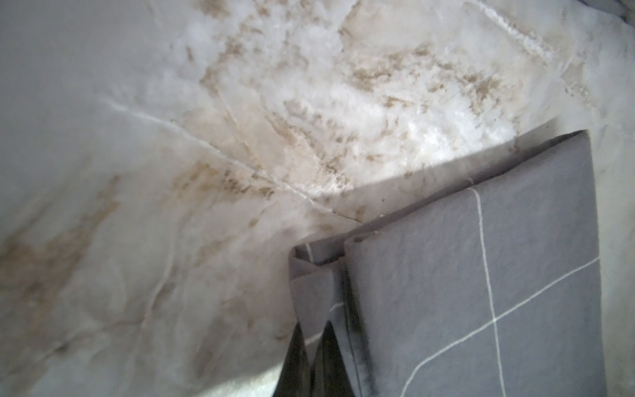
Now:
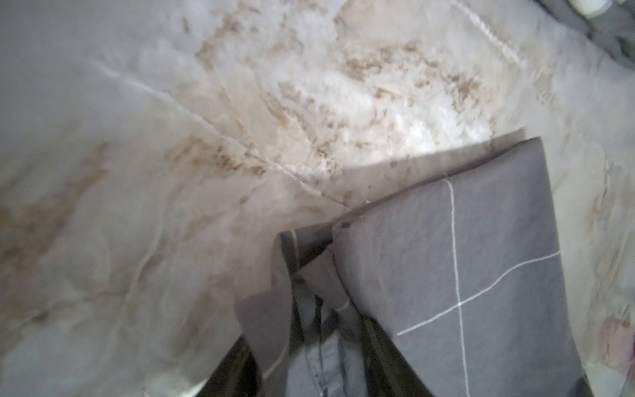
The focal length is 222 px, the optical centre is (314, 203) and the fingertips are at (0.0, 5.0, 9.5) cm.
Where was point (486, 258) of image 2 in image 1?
[521, 269]
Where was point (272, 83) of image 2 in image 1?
[277, 103]
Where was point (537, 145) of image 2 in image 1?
[582, 142]
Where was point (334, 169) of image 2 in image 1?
[345, 185]
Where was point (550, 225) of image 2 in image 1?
[593, 228]
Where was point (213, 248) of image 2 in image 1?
[224, 273]
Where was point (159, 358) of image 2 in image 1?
[175, 385]
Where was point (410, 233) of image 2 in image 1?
[438, 250]
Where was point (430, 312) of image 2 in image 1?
[463, 330]
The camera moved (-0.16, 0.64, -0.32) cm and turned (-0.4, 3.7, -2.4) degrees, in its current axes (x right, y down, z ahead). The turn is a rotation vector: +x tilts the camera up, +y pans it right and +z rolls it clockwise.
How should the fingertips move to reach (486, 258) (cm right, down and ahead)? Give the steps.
Match in image 1: (521, 269)
Lens distortion: small
Without the rotation = (521, 269) rotated by (0.4, -3.7, 2.4) degrees = (493, 272)
Parallax in y = 272 - 258 = 14 px
Pixels from centre = 272 - 203 = 69 px
Depth = (focal length * move down - pixels from centre * move ahead) / parallax = (222 * 0.64 - 69 * (-0.32)) / 14 = (142.08 - (-22.08)) / 14 = 164.16 / 14 = 11.7 cm
Right of the camera ≈ 9.1 cm
Down from the camera ≈ 2.7 cm
Offset = (right, down, depth) - fingertips = (9.1, 2.7, 11.7) - (0.0, 5.0, 9.5) = (9.1, -2.3, 2.2) cm
Would the fingertips close on that exact spot? no
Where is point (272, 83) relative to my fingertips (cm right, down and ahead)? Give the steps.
Match in image 1: (277, 103)
Lens distortion: small, but non-square pixels can throw off triangulation
Depth ≈ 8.5 cm
Right of the camera ≈ -1.6 cm
Down from the camera ≈ -4.3 cm
Offset = (right, down, depth) - fingertips = (-1.6, -4.3, 8.5) - (0.0, 5.0, 9.5) = (-1.6, -9.3, -1.0) cm
Would the fingertips close on that exact spot? no
